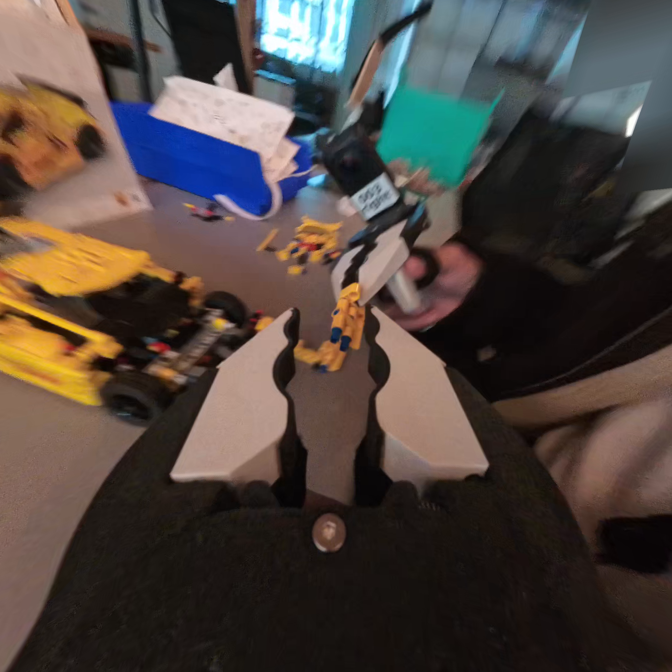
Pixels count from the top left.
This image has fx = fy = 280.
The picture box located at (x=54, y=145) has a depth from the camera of 13 inches.
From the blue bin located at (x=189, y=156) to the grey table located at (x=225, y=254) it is 9 inches.
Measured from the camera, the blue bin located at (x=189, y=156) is 18 inches away.
